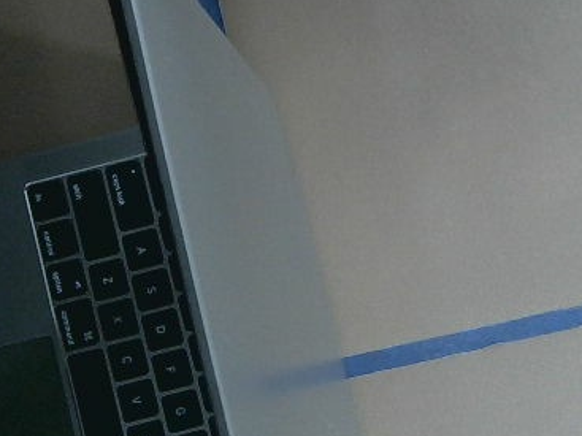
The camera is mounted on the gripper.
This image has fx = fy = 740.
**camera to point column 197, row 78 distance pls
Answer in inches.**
around 7.6 inches

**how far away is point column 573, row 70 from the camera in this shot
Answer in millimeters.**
around 355 millimeters

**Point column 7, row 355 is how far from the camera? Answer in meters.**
around 0.340 meters

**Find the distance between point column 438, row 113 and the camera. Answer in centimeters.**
around 35.3 centimeters

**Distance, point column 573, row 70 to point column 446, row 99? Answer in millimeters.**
around 62 millimeters

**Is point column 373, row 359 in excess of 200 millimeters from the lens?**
yes

